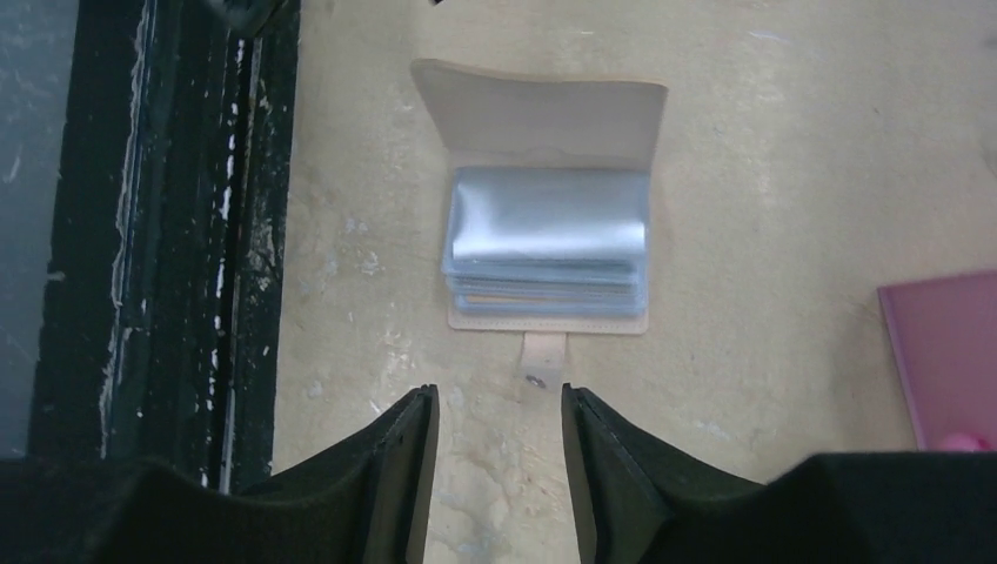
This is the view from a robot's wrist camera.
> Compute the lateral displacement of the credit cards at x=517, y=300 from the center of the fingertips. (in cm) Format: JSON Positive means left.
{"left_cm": -0.9}
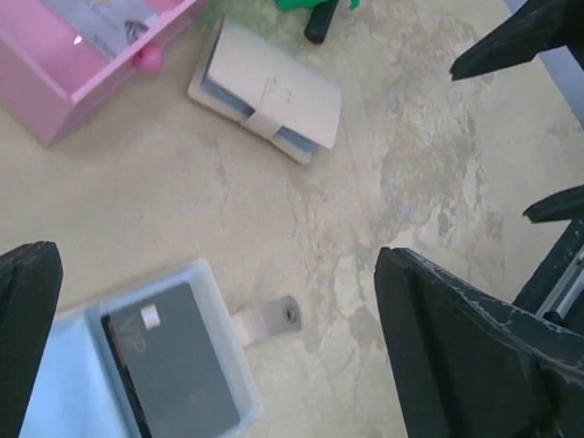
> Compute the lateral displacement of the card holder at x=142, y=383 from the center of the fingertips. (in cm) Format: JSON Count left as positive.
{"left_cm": 4.8}
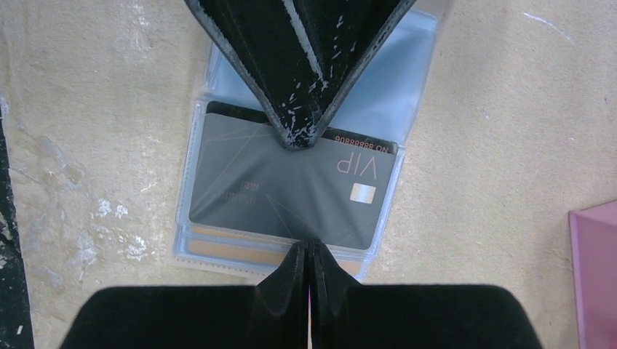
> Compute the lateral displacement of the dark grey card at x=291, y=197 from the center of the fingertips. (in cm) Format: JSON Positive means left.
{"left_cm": 0.8}
